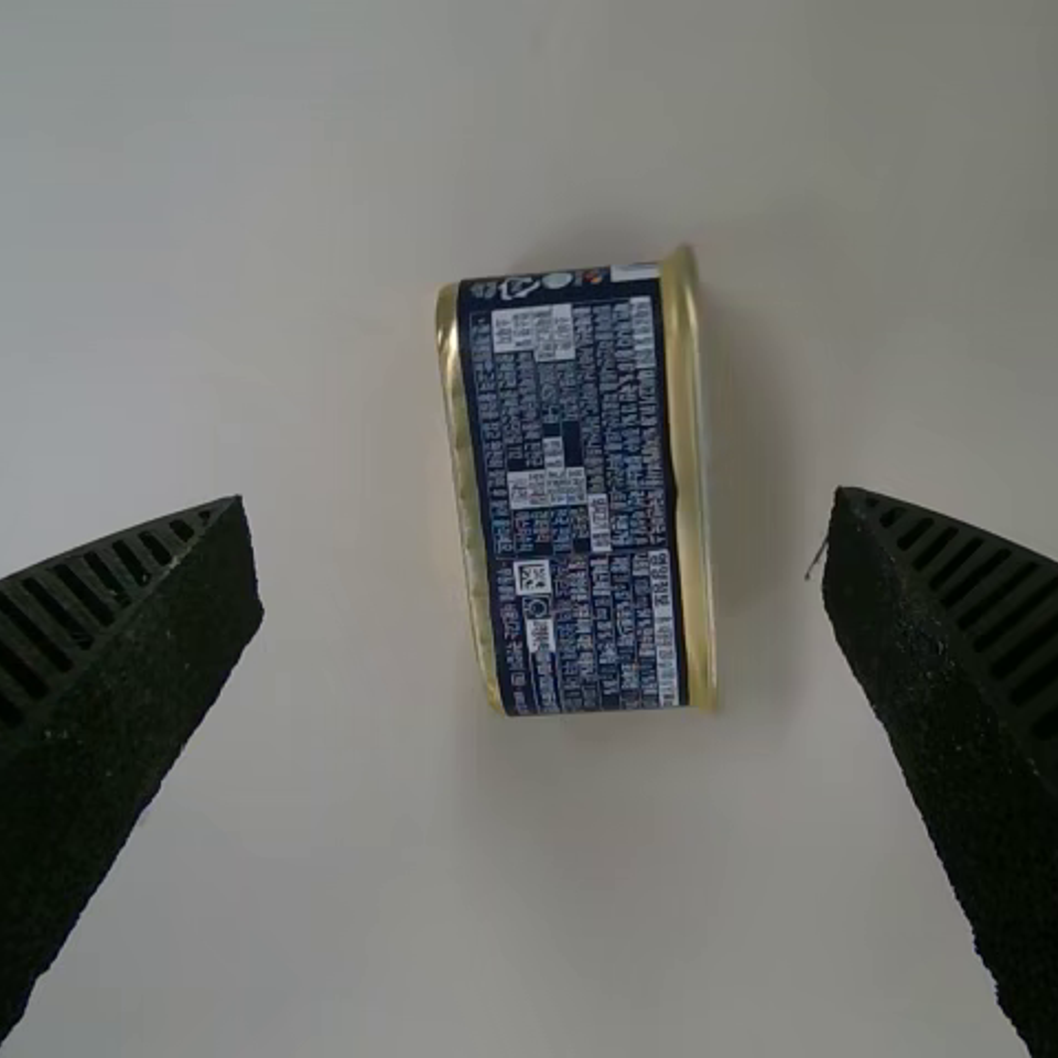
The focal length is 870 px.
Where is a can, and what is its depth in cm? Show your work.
Position in the image: (571, 369)
Edges: (564, 272), (590, 710)
Size in pixels = √((590 − 564)² + (710 − 272)²) = 439 px
True size ≈ 8.9 cm
Depth = focal length × true size / size in pixels = 870 × 8.9 / 439 = 17.6 cm
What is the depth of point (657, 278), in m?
0.165
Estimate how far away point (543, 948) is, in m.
0.252
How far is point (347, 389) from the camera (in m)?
0.215
